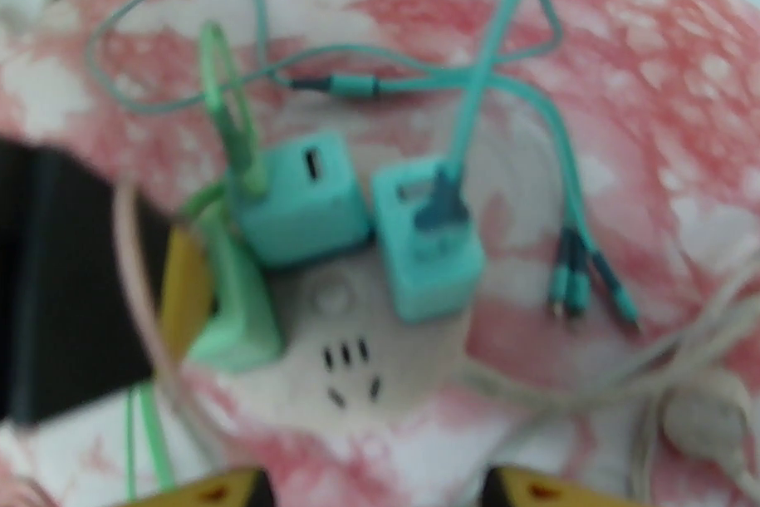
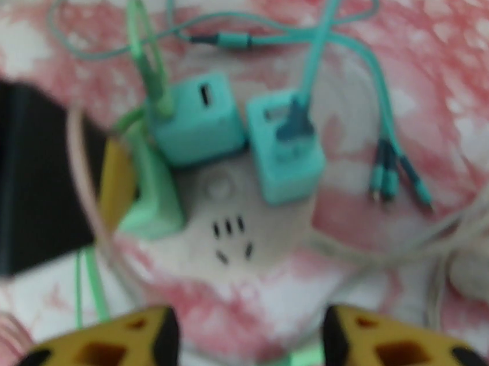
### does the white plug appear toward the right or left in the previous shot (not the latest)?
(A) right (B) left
A

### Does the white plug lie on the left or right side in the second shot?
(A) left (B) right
B

